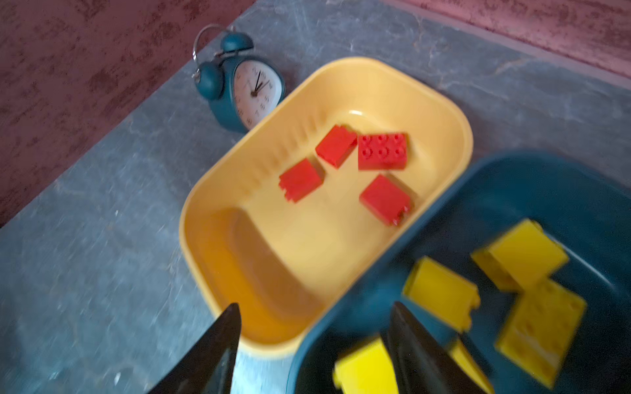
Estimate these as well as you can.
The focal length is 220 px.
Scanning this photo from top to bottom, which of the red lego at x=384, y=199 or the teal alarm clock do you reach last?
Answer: The red lego.
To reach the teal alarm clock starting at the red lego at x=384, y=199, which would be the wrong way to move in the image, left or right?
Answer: Right.
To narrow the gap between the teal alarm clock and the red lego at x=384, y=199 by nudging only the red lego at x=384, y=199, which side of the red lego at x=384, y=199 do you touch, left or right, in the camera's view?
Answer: Right.
